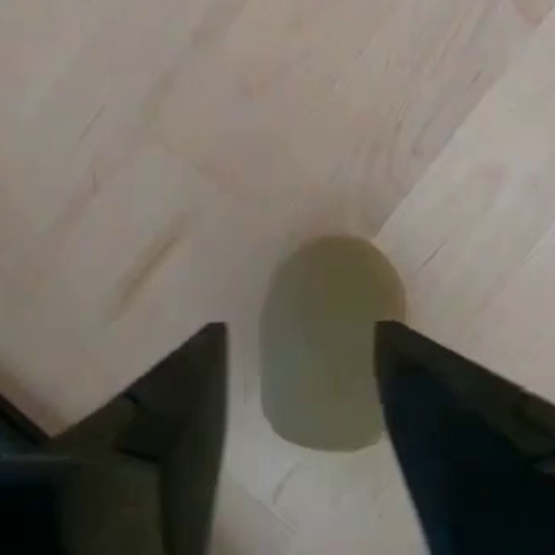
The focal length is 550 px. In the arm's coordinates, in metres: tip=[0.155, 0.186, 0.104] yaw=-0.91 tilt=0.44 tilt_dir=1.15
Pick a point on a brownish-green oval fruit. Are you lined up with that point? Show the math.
Brownish-green oval fruit: pixel (330, 344)
Where the gripper would land: (326, 310)
Error right in the image ≈ 0.002 m
Error up in the image ≈ -0.010 m
Image right, in the arm's axes = (cos(yaw), sin(yaw)) = (cos(-0.91), sin(-0.91)) = (0.614, -0.790)
Image up, in the arm's axes = (-sin(yaw), cos(yaw)) = (0.790, 0.614)
Move = error right × image right + error up × image up = 0.002 × (0.614, -0.790) + (-0.010) × (0.790, 0.614) = (-0.007, -0.008) m
Goal = tip + move = (0.155, 0.186) + (-0.007, -0.008) = (0.148, 0.178) m
Distance to move = √((-0.007)² + (-0.008)²) = 0.011 m
Lined up (within 0.02 m)? 0.011 < 0.02, so yes
